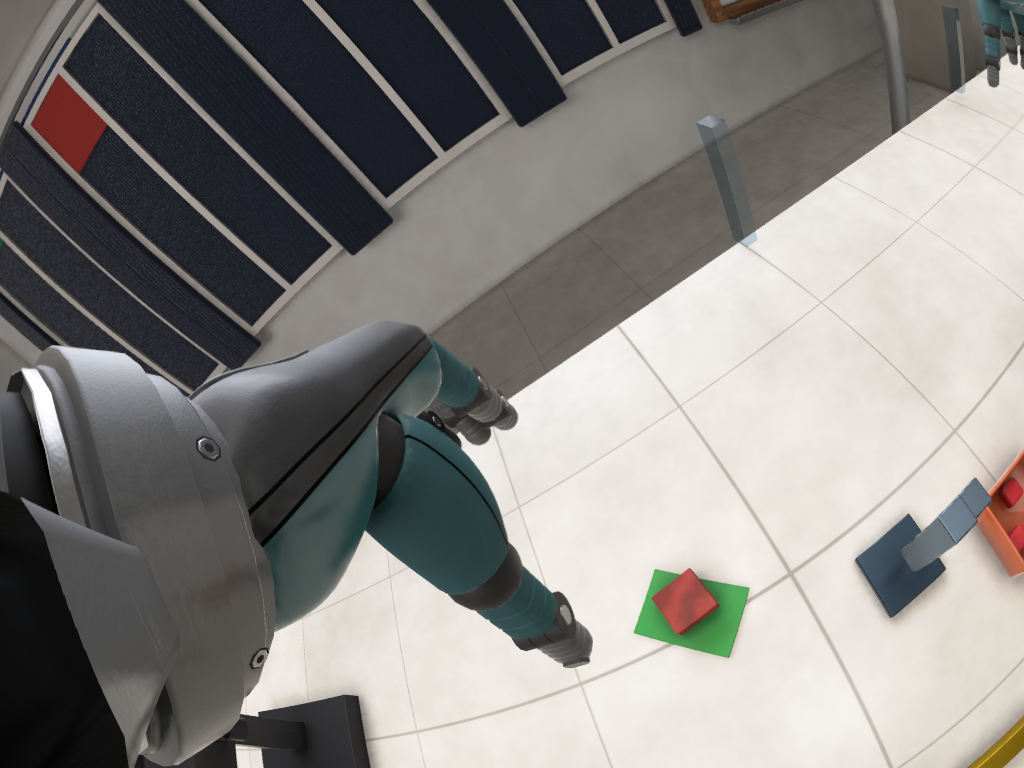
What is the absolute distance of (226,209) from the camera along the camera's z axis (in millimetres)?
1777

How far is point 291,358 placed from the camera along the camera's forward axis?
0.094 meters

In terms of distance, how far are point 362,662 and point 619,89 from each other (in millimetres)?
2720

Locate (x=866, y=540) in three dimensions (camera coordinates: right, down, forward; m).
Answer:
(0.423, 0.187, 0.373)

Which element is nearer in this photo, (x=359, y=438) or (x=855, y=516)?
(x=359, y=438)

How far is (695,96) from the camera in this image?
210.8 cm

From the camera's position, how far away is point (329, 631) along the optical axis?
744mm

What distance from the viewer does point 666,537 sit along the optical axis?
53.0 centimetres

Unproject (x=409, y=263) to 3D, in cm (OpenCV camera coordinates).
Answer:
(-60.1, -70.6, 243.1)

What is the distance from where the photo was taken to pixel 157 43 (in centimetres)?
105.5

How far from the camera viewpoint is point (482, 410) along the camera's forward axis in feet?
0.606

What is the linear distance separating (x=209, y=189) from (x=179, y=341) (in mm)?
1002

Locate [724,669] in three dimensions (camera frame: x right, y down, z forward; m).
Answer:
(0.250, 0.336, 0.391)

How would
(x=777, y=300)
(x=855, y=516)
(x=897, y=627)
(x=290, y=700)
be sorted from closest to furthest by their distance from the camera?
(x=897, y=627) → (x=855, y=516) → (x=777, y=300) → (x=290, y=700)

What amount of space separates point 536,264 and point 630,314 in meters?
0.856

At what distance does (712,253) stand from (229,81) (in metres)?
2.418

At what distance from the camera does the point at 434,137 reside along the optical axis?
1.888 m

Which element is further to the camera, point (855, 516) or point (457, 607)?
point (457, 607)

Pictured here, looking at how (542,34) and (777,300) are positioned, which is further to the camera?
(542,34)

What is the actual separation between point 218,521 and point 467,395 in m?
0.127

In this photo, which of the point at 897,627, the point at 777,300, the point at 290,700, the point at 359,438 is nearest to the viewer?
the point at 359,438

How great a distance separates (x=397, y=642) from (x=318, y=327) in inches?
89.57

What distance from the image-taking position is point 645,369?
27.59 inches
